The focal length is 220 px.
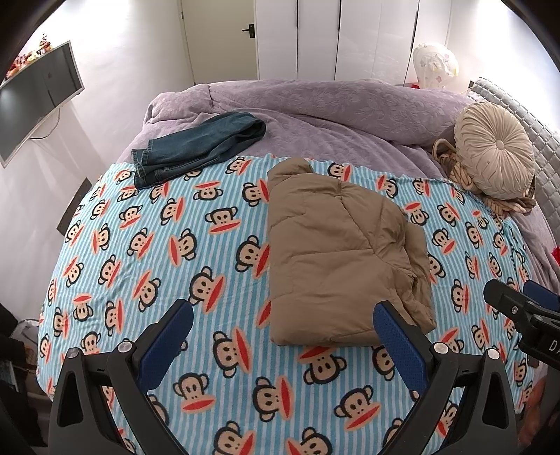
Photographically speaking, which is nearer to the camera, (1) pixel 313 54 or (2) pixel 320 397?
(2) pixel 320 397

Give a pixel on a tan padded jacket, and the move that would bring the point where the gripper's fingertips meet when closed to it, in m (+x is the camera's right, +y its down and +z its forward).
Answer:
[336, 252], offset (0.083, -0.014, 0.188)

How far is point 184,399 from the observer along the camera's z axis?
0.271 meters

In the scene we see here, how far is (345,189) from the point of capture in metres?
0.390

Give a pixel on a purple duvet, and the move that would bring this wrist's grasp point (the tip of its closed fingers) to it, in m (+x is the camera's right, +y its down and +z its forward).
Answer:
(315,105), offset (0.128, -0.539, 0.569)

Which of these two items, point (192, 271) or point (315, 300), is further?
point (192, 271)

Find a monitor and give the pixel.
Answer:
(35, 95)

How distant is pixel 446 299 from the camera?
366 mm

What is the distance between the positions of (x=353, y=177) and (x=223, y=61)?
249.6cm

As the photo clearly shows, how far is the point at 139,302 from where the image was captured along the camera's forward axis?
1.204 feet

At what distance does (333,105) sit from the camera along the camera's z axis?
0.680 meters

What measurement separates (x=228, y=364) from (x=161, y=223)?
357mm

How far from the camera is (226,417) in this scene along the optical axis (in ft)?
0.854

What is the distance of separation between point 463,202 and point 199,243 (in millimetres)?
781

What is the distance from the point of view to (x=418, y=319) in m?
0.269

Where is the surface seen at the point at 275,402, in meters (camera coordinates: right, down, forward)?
(-0.009, 0.269, 0.281)

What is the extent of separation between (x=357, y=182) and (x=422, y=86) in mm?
1785

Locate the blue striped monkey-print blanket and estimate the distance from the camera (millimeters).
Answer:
[196,252], 428 millimeters

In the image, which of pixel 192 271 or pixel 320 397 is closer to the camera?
pixel 320 397

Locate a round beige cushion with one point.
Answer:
(494, 151)

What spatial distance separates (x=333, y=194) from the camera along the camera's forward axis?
0.388 metres

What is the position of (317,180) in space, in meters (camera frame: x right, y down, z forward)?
(0.068, -0.112, 0.399)
